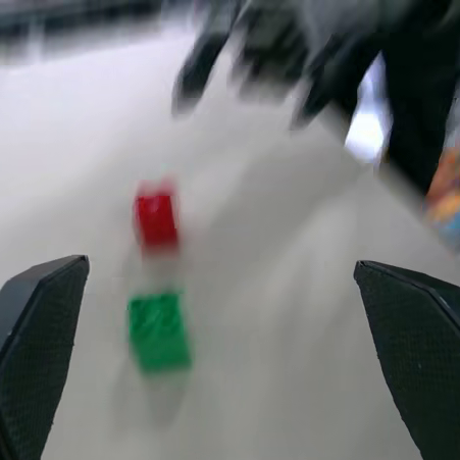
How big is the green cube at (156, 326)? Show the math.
Real size: about 4.6 cm
Endpoints: (152, 294), (163, 369)
Apparent size = sqrt((163 - 152)^2 + (369 - 294)^2) = 76 px
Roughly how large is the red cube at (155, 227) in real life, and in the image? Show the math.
Real size: about 4.8 cm
Endpoints: (152, 190), (158, 249)
Apparent size = sqrt((158 - 152)^2 + (249 - 190)^2) = 59 px
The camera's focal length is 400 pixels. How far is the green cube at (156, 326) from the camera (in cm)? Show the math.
Distance from the camera = focal length * real size / apparent size = 400 * 4.6 / 76 = 24.2 cm
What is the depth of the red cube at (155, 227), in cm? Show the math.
Distance from the camera = focal length * real size / apparent size = 400 * 4.8 / 59 = 32.5 cm
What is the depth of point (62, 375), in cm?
8.2
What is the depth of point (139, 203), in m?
0.32
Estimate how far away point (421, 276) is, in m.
0.08
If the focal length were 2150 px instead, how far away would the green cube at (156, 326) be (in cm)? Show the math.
Distance from the camera = focal length * real size / apparent size = 2150 * 4.6 / 76 = 130.1 cm
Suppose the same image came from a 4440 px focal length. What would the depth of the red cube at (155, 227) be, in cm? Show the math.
Distance from the camera = focal length * real size / apparent size = 4440 * 4.8 / 59 = 361.2 cm
